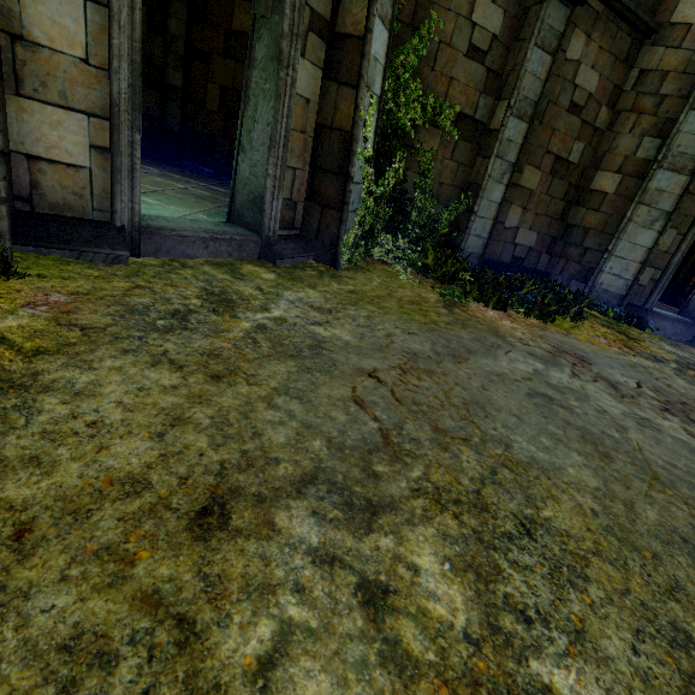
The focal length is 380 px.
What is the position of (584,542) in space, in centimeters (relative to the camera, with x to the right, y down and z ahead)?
(131, 108, 206)

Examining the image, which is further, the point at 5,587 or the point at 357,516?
the point at 357,516

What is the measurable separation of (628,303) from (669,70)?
5.22 meters

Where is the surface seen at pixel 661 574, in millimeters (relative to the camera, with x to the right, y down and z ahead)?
(1692, 1219, 1996)

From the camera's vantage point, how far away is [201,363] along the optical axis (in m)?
2.67

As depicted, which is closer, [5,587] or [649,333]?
[5,587]

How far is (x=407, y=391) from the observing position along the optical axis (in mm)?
3036

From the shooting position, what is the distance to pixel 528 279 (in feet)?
29.3

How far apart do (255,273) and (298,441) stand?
10.9 ft

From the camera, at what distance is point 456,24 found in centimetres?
698

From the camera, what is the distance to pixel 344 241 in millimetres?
5727

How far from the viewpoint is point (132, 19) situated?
3593 millimetres

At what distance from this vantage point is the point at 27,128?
11.7 ft

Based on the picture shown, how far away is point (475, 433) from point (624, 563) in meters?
1.08

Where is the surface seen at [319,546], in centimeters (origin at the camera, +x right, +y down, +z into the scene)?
(-12, 86, 165)

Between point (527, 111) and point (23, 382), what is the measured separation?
9133 mm

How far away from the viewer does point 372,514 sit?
187 centimetres

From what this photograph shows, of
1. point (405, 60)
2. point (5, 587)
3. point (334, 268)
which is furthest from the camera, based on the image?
point (405, 60)

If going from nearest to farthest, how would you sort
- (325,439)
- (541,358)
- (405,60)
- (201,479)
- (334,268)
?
(201,479)
(325,439)
(541,358)
(334,268)
(405,60)

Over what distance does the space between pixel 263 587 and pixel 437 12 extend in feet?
28.8

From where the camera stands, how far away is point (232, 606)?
1352 mm

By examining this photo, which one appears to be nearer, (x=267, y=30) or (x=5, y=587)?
(x=5, y=587)

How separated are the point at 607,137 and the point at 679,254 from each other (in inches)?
132
